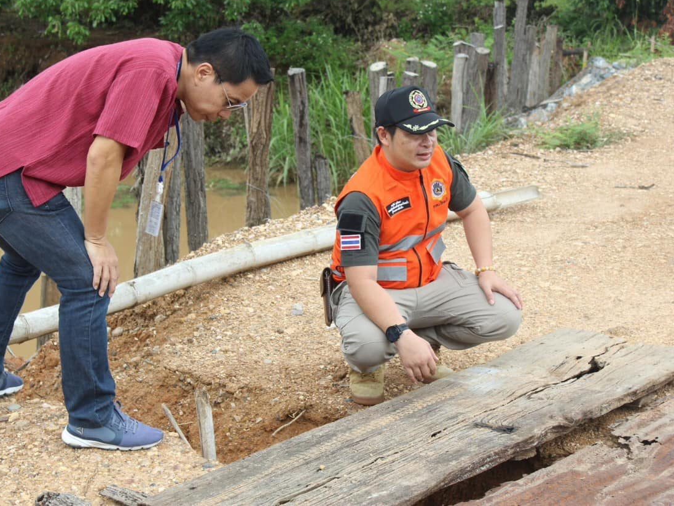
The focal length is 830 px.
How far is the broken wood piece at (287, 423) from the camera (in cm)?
341.6
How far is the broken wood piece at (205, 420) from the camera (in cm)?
294.3
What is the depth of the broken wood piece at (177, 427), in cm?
327.9
